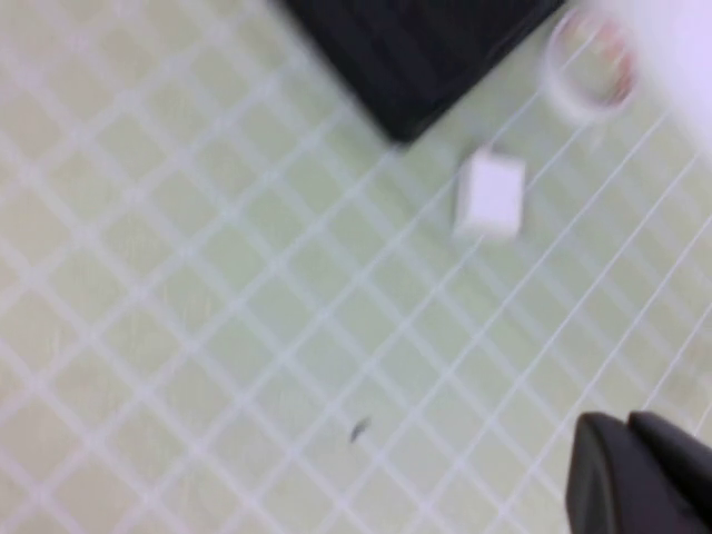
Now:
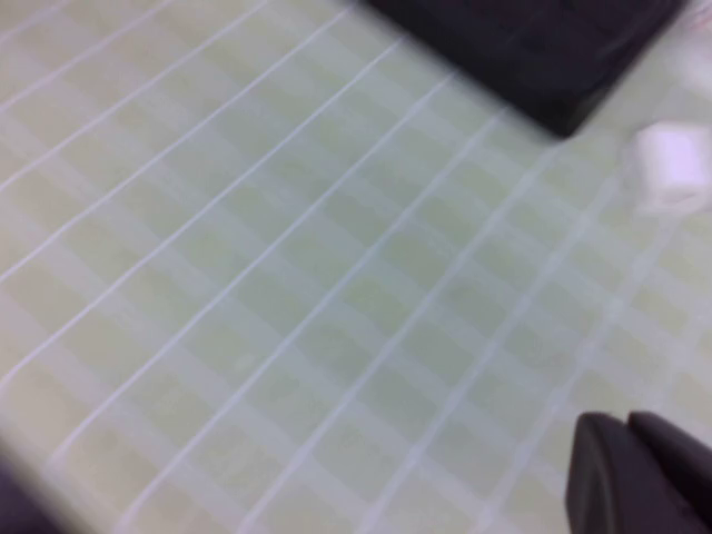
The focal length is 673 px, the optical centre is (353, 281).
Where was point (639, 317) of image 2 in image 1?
[419, 337]
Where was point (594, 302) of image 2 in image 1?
[385, 319]
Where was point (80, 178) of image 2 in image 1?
out of view
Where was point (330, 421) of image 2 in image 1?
[122, 408]
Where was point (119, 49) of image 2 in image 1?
out of view
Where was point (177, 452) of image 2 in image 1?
out of view
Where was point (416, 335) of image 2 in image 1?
[218, 335]
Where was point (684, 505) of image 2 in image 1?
on the gripper
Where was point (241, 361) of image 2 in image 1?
[45, 343]
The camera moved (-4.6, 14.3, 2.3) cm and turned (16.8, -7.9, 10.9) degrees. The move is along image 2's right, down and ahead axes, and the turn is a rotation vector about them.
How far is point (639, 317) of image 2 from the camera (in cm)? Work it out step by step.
Match in image 1: (419, 337)
Lens distortion: small
With the camera's turn undone = (419, 337) rotated by (-16.8, 7.9, -10.9) degrees = (553, 525)
Parallax in y = 525 − 317 = 208 px
Pixels from centre = 525 − 281 = 244 px
Depth = (focal length × move down − pixels from centre × move ahead) ÷ parallax = (673 × 14.3 − 244 × 2.3) ÷ 208 = (9623.9 − 561.2) ÷ 208 = 9062.7 ÷ 208 = 43.6 cm
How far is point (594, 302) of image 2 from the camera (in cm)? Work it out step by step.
Match in image 1: (385, 319)
Lens distortion: small
With the camera's turn undone = (385, 319) rotated by (-16.8, 7.9, -10.9) degrees = (511, 511)
Parallax in y = 511 − 302 = 209 px
Pixels from centre = 511 − 281 = 230 px
Depth = (focal length × move down − pixels from centre × move ahead) ÷ parallax = (673 × 14.3 − 230 × 2.3) ÷ 209 = (9623.9 − 529) ÷ 209 = 9094.9 ÷ 209 = 43.5 cm
